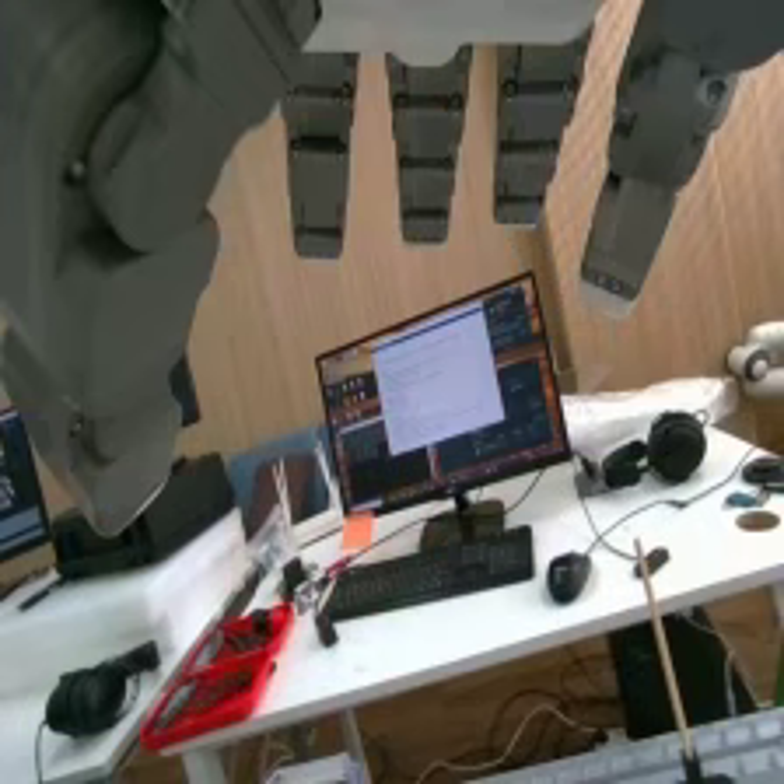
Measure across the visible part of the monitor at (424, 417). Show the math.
Actual size ≈ 53.7 cm
Edges: (329, 437), (559, 391)
Size in pixels = √((559 − 329)² + (437 − 391)²) = 235 px
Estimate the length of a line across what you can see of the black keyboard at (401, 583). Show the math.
Actual size ≈ 40.9 cm
Edges: (332, 600), (529, 552)
Size in pixels = √((529 − 332)² + (600 − 552)²) = 203 px
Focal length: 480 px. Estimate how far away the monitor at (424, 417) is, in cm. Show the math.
Depth = focal length × actual size / size in pixels = 480 × 53.7 / 235 = 109.7 cm
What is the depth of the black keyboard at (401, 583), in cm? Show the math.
Depth = focal length × actual size / size in pixels = 480 × 40.9 / 203 = 96.7 cm
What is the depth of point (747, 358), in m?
2.209
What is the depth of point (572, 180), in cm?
232.8
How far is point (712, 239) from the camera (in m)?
2.326
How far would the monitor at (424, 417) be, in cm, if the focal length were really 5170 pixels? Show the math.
Depth = focal length × actual size / size in pixels = 5170 × 53.7 / 235 = 1181.4 cm
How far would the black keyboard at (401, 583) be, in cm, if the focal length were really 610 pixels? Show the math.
Depth = focal length × actual size / size in pixels = 610 × 40.9 / 203 = 122.9 cm
